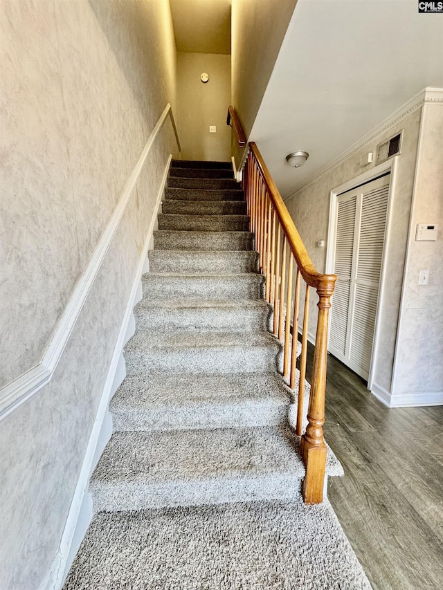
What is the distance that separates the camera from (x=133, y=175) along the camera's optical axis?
61.7 inches

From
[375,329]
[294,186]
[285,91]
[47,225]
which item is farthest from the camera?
[294,186]

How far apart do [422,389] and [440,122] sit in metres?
1.98

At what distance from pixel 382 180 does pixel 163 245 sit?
1994mm

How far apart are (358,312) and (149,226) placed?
86.3 inches

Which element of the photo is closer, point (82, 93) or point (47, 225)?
point (47, 225)

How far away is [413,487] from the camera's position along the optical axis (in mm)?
1233

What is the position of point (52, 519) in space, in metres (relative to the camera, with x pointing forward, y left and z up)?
(0.75, 0.53, -0.71)

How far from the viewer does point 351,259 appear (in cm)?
252

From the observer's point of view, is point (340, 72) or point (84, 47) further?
point (340, 72)

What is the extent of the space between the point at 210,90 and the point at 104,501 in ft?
19.1

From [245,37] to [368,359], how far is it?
3.28 metres

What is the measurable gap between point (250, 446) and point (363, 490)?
665 mm

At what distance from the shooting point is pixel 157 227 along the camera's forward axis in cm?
234

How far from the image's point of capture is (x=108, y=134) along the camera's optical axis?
121cm

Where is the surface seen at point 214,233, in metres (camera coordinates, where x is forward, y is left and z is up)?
(2.25, 0.07, 0.59)

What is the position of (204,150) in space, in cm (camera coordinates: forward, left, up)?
(462, 33, 283)

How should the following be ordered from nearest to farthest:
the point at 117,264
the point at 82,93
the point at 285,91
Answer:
the point at 82,93, the point at 117,264, the point at 285,91

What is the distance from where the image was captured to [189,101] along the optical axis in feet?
14.5

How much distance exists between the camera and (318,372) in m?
0.96

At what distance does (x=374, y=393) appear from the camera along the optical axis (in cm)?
207

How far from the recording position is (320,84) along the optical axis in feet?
4.87
